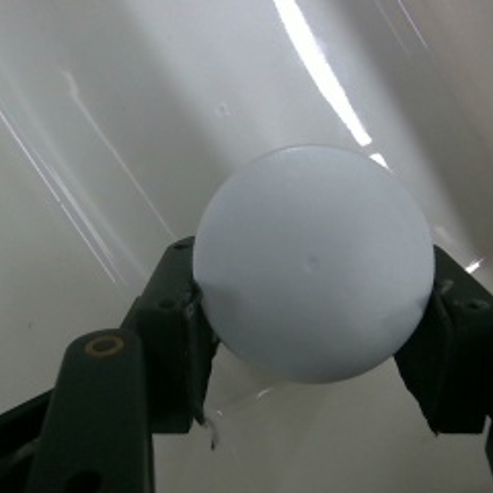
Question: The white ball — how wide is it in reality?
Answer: 0.044 m

